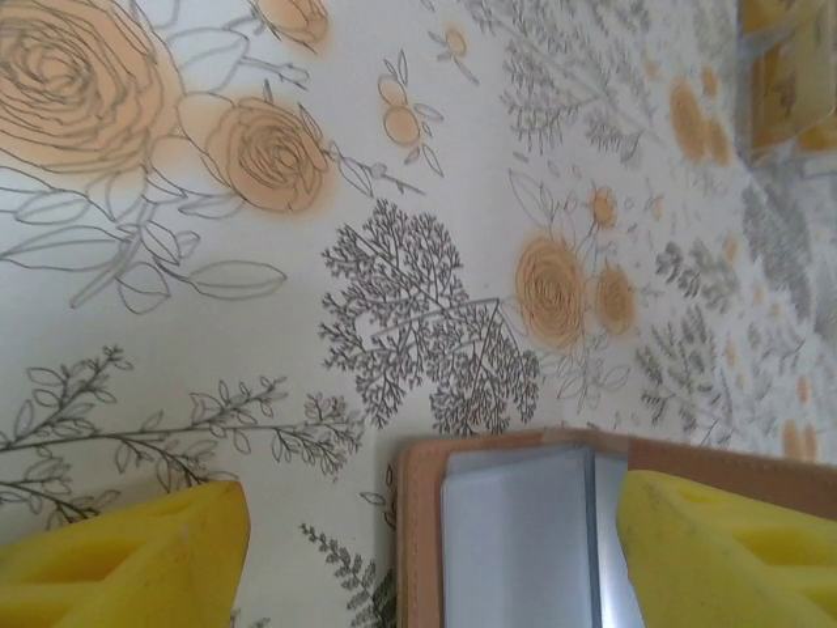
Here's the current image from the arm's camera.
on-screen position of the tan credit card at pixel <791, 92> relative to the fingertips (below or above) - above
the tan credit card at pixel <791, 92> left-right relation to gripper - right
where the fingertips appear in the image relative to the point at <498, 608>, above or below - above
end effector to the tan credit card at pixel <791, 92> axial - 28.1 centimetres
